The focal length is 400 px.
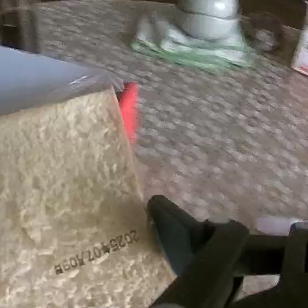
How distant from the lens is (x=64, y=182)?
13.8cm

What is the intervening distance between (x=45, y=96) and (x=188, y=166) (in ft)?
0.525

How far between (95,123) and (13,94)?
261mm

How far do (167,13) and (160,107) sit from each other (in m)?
0.196

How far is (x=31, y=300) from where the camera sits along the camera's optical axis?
11.6cm

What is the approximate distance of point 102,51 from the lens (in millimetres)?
532

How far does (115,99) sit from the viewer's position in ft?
0.509

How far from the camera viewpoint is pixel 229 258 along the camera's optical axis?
8.4 centimetres

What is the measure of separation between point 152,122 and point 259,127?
128 millimetres

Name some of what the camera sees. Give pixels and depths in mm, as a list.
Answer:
- table (275,138): 452 mm

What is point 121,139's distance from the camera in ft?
0.488

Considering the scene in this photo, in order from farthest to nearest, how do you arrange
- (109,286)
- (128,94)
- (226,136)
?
1. (226,136)
2. (128,94)
3. (109,286)

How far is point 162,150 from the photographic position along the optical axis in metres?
0.424

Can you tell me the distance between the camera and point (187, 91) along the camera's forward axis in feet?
1.612

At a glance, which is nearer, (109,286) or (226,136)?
(109,286)

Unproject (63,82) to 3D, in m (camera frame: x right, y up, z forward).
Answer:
(-0.080, 0.064, 0.347)

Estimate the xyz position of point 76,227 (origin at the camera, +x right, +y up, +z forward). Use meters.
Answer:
(-0.025, -0.025, 0.132)
